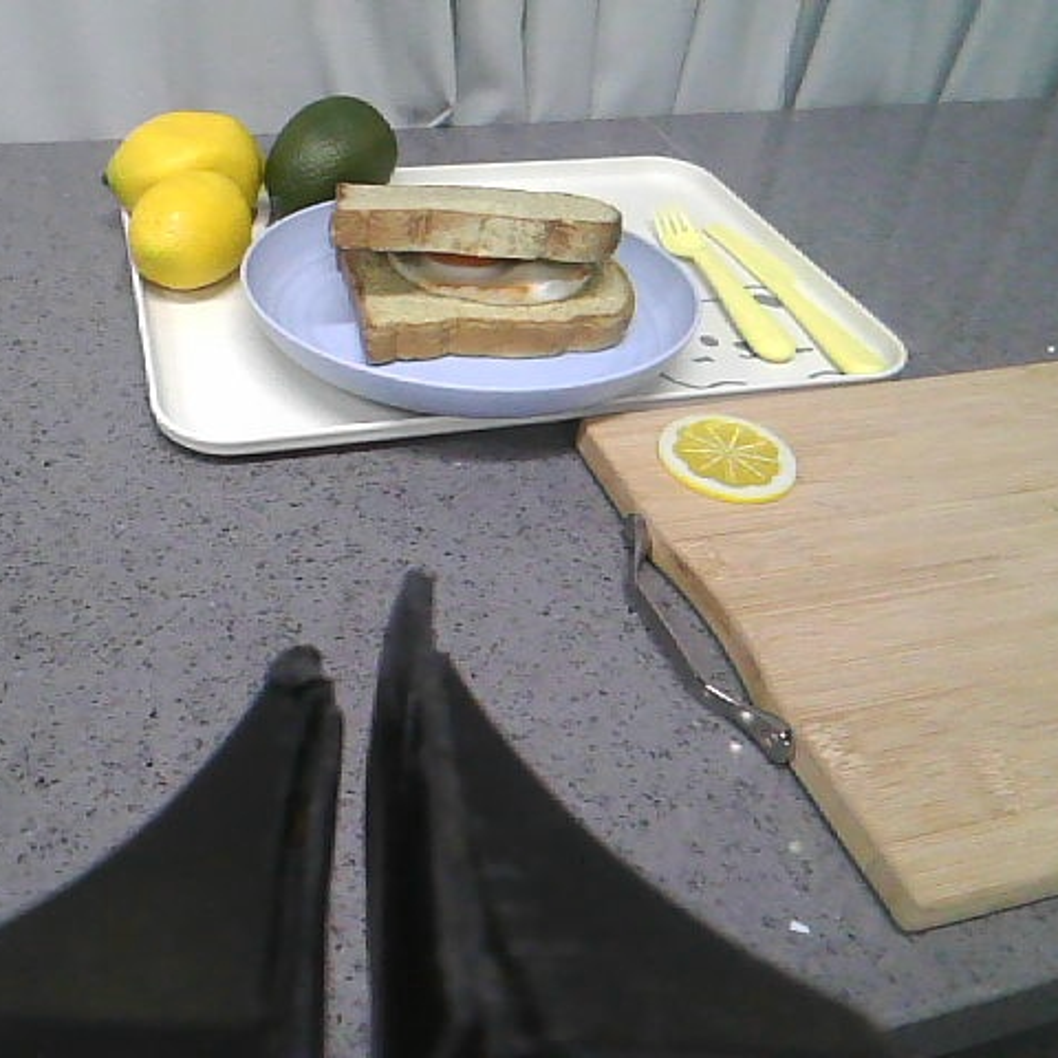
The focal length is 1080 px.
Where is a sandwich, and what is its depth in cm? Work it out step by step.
Position in the image: (452, 270)
Opposite edges: (342, 273), (627, 273)
Apparent size = 627 - 342 = 285 px
Real size ≈ 14.7 cm
Distance = focal length * real size / apparent size = 1080 * 14.7 / 285 = 55.7 cm
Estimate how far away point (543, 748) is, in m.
0.364
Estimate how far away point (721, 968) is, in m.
0.065
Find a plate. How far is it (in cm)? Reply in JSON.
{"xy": [292, 281], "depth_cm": 56.8}
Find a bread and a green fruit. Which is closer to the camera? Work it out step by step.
Bread: pixel (404, 320), depth ≈ 50.4 cm
Green fruit: pixel (336, 142), depth ≈ 60.6 cm
Compare the depths: 50.4 < 60.6
Closer: bread
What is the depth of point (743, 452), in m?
0.469
